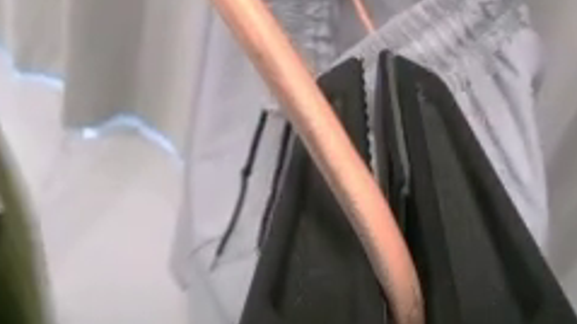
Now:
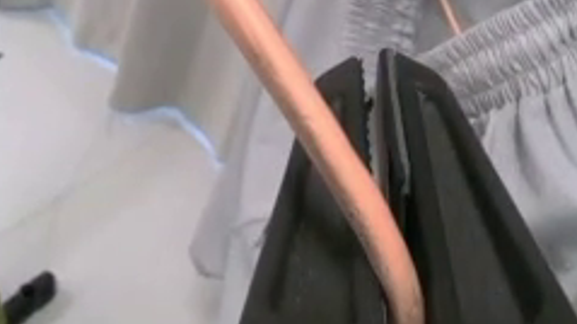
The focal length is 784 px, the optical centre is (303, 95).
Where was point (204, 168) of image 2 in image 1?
[169, 171]
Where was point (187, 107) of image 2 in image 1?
[143, 114]
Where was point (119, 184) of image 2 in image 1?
[86, 204]
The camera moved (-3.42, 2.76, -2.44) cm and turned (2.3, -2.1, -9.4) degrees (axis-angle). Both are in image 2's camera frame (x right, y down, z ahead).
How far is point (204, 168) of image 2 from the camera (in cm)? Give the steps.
Match in image 1: (169, 171)
Lens distortion: small
With the camera's turn undone = (169, 171) rotated by (-2.3, 2.1, 9.4) degrees = (185, 182)
Parallax in x = 185 − 204 = -19 px
Pixels from centre = 185 − 303 = -118 px
Depth = (focal length × move right − pixels from centre × move ahead) ÷ parallax = (784 × (-3.42) − (-118) × (-2.44)) ÷ (-19) = (-2681.28 − 287.92) ÷ (-19) = -2969.2 ÷ (-19) = 156.3 cm
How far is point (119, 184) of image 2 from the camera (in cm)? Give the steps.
Match in image 1: (86, 204)
Lens distortion: small
With the camera's turn undone = (86, 204) rotated by (-2.3, 2.1, 9.4) degrees = (98, 200)
Parallax in x = 98 − 119 = -21 px
Pixels from centre = 98 − 303 = -205 px
Depth = (focal length × move right − pixels from centre × move ahead) ÷ parallax = (784 × (-3.42) − (-205) × (-2.44)) ÷ (-21) = (-2681.28 − 500.2) ÷ (-21) = -3181.48 ÷ (-21) = 151.5 cm
